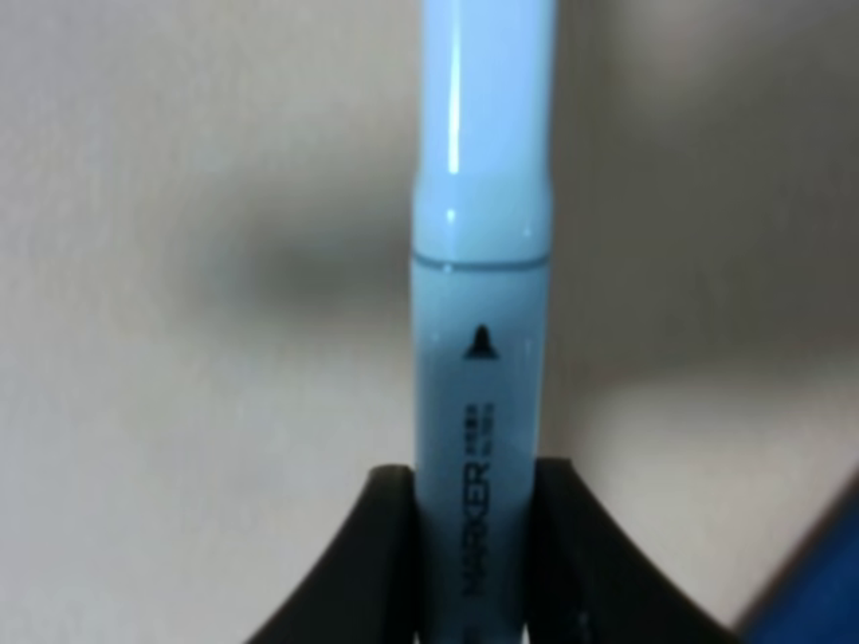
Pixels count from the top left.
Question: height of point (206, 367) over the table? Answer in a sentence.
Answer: Its height is 0.0 centimeters.

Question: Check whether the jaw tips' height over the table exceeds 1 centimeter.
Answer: yes

